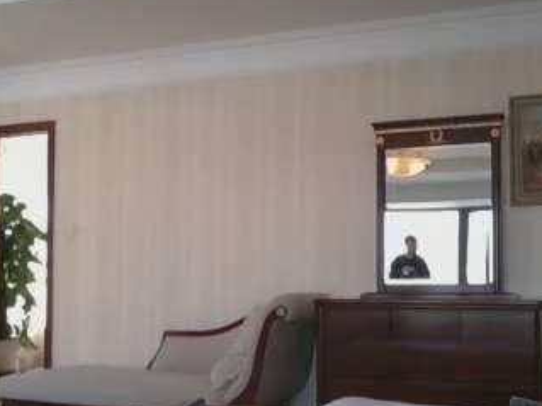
Input: How far away does pixel (495, 58) sit from the point where this was shot? Answer in metres. No need to be exact.
Output: The depth of pixel (495, 58) is 3.7 metres.
Input: Depth of pixel (464, 70) from the viewer? Answer in metres. No need to be exact.
Output: From the lens, pixel (464, 70) is about 3.7 metres away.
Input: Find the distance between pixel (56, 194) and the camera. Answer in metres. No need to be exact.
Output: The estimated depth of pixel (56, 194) from the camera is 4.7 metres.
Input: Can you measure pixel (157, 82) to pixel (464, 70)? Answer in metres. No need to be exact.
Output: A straight line from pixel (157, 82) to pixel (464, 70) would be 2.0 metres long.
Input: Distance of pixel (245, 396) from the lens? Answer in metres. No need to be exact.
Output: The camera depth at pixel (245, 396) is 3.3 metres.
Input: Please compute the straight-line distance between pixel (298, 111) and pixel (245, 396). Answer in metres. No need to be exact.
Output: The straight-line distance between pixel (298, 111) and pixel (245, 396) is 1.7 metres.
Input: Are the camera and pixel (157, 82) less than 6.9 metres apart? (yes/no)
Output: yes
Input: Can you tell how far pixel (116, 172) is from the camera? Answer in metres. No need to be exact.
Output: As far as I can tell, pixel (116, 172) is 4.6 metres from the camera.
